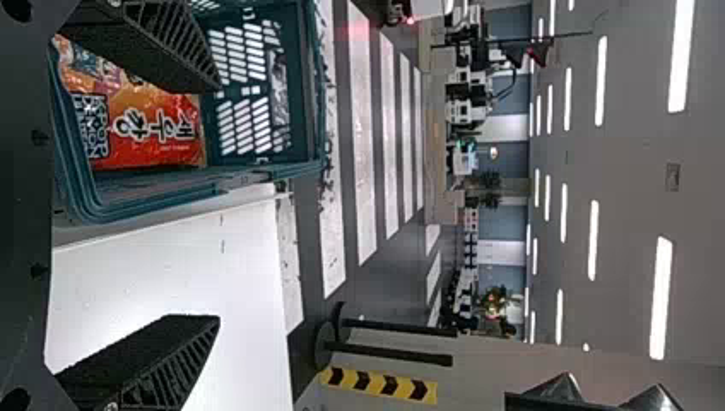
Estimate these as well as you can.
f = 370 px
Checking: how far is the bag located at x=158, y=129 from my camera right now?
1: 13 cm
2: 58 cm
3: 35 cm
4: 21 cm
3
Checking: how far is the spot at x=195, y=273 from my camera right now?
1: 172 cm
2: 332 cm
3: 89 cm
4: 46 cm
4
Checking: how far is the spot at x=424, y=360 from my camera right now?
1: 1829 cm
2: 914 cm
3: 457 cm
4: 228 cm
4
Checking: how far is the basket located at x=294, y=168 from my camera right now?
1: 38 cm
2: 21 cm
1
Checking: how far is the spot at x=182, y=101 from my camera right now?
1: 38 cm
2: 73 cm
1
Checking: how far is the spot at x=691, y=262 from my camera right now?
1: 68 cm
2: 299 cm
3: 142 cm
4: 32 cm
2
